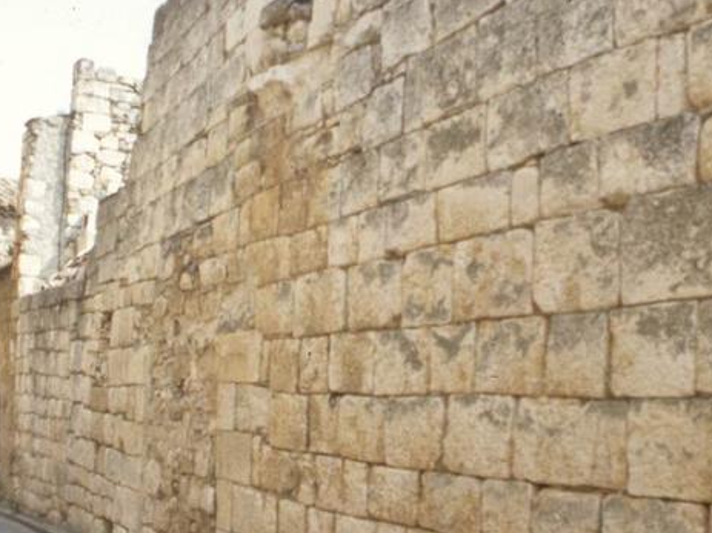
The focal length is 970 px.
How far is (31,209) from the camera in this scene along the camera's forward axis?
13715mm

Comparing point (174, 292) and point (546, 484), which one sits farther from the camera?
point (174, 292)

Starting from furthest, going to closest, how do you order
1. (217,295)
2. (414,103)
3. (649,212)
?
(217,295)
(414,103)
(649,212)

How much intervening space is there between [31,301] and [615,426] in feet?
32.8

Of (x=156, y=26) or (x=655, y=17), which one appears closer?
(x=655, y=17)

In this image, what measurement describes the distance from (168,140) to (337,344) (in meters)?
3.49

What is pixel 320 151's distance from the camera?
5054 millimetres

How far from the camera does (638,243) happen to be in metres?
3.01

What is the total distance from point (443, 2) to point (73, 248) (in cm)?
1021

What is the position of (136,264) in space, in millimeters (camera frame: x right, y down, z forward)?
(-1787, -11, 8104)

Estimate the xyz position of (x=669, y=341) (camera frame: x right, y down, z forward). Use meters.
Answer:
(0.94, 0.23, 2.86)

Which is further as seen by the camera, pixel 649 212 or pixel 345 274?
pixel 345 274

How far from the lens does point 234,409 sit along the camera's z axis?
581cm

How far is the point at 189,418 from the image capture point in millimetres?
6602

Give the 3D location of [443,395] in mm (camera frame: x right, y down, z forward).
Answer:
(352, 519, 3894)

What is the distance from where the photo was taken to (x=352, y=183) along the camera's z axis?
15.4ft

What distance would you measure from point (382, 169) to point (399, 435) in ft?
3.96

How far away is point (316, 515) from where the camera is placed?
15.7ft

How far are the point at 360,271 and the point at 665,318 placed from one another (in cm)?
192

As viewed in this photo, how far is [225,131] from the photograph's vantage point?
254 inches

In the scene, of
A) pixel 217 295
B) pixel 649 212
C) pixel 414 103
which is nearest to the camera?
pixel 649 212

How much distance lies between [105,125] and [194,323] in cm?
789

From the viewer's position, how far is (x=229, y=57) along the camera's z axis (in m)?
6.53
